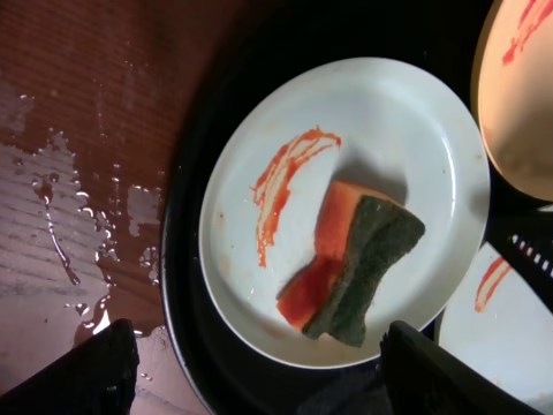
Taking depth into account, the spot at pixel x=292, y=118 and the spot at pixel x=322, y=342 are 14 centimeters apart.
Of the spot at pixel x=292, y=118 and the spot at pixel x=322, y=342, the more distant from the viewpoint is the spot at pixel x=322, y=342.
Measured from the camera, the spot at pixel x=438, y=123 is 23 centimeters away.
